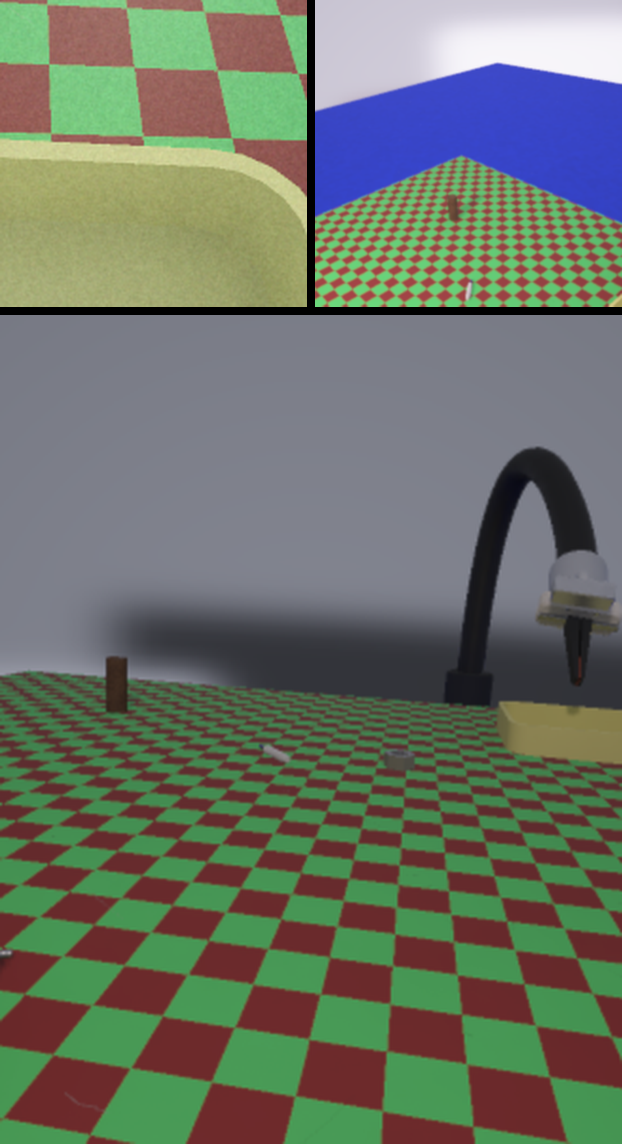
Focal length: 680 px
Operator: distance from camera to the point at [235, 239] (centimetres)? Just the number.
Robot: 18.3
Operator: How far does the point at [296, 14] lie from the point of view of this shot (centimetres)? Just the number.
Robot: 25.0
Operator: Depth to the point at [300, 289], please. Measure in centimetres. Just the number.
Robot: 16.0
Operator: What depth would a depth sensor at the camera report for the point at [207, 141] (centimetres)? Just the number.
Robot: 20.8
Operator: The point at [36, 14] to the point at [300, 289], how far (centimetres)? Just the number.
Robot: 12.5
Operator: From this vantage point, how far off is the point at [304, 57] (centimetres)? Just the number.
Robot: 23.7
